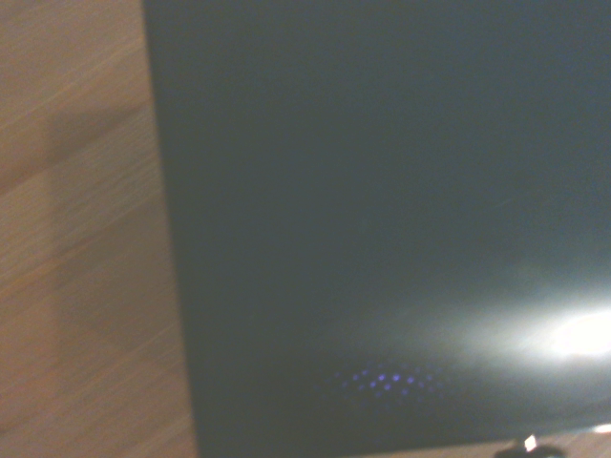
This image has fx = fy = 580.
What distance separates the point at x=93, y=385 from the camera? Roughly is fine. Reply in plain English. Seen from the camera, the point at x=93, y=385 lies at a depth of 11 in.
How distant is the point at x=122, y=185 from the point at x=140, y=365? Roughly is fine. Reply in plain English. The distance from the point at x=140, y=365 to the point at x=122, y=185 is 4 in.
I need the actual distance from the point at x=64, y=353 to the point at x=39, y=184, not the on-screen one. Roughly is fine. Reply in plain English. The distance of the point at x=64, y=353 from the point at x=39, y=184 is about 4 in.
